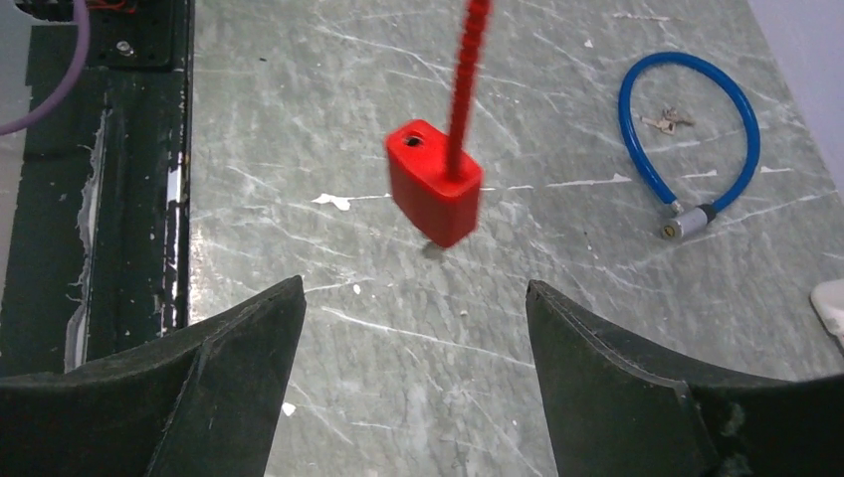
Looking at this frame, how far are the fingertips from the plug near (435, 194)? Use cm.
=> Around 3.8 cm to the plug near (435, 194).
